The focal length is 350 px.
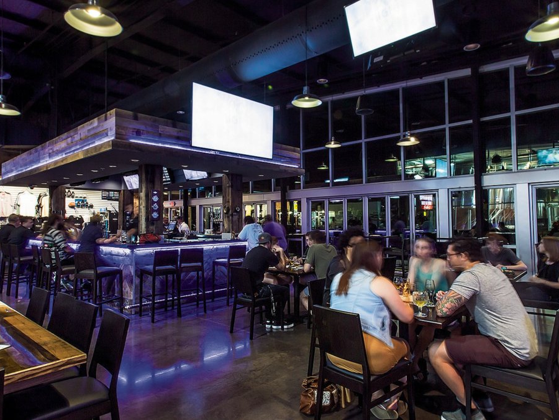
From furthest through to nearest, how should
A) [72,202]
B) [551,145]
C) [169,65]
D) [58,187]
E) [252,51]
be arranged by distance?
[72,202], [58,187], [169,65], [551,145], [252,51]

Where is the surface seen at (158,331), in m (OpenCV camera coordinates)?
(-1.64, 1.66, 4.99)

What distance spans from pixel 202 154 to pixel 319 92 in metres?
5.39

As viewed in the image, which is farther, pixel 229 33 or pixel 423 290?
pixel 229 33

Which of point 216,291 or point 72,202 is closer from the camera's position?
point 216,291

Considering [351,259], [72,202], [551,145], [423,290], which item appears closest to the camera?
[351,259]

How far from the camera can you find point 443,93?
901cm

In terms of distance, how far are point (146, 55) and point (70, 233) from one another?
480 centimetres

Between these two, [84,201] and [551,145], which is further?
[84,201]

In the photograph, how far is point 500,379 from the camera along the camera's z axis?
222 cm

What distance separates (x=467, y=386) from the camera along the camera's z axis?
7.69 ft

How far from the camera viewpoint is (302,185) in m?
12.1

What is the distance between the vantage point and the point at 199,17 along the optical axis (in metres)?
7.43

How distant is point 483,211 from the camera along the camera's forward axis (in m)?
8.02

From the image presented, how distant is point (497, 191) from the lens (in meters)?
7.98

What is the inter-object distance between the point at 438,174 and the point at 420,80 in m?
2.63

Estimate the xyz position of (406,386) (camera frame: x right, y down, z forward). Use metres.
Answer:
(0.90, 1.24, 2.43)

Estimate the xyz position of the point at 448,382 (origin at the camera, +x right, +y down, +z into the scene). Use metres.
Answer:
(1.24, 1.26, 2.49)

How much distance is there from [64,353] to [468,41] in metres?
7.15

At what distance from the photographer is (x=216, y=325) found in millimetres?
5147

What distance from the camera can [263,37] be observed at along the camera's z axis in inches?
233

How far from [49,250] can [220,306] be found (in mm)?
3076

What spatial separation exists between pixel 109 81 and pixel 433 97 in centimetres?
949
